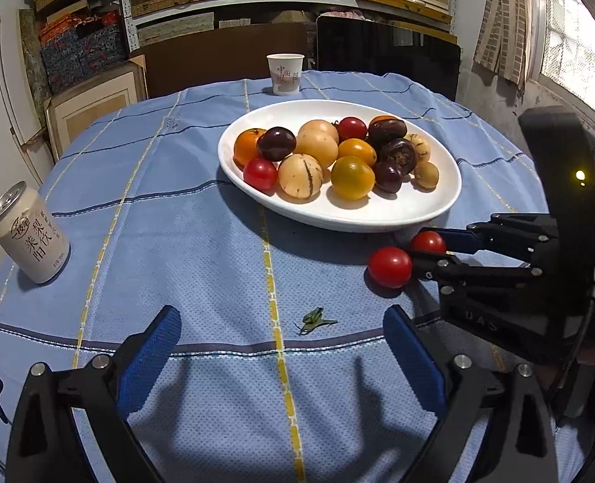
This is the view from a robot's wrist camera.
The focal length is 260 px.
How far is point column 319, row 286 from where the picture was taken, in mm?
178 mm
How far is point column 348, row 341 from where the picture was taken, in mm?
151 mm
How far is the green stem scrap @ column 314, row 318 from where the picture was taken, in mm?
162 mm
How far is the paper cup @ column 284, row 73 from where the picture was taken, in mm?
412 mm
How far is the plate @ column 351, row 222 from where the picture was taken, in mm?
165 mm
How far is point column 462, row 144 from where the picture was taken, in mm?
345 mm
